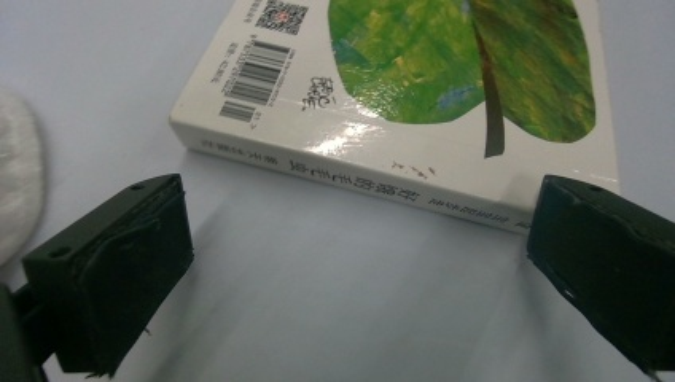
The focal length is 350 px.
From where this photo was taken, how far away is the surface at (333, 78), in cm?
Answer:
Close to 10.8 cm.
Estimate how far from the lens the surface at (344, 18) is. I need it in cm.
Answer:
Around 11.8 cm.
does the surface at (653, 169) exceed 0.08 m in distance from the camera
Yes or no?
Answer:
yes
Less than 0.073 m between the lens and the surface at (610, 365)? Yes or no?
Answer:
no
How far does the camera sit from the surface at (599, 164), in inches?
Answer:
Roughly 3.6 in.
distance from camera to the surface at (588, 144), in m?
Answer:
That's 0.100 m.
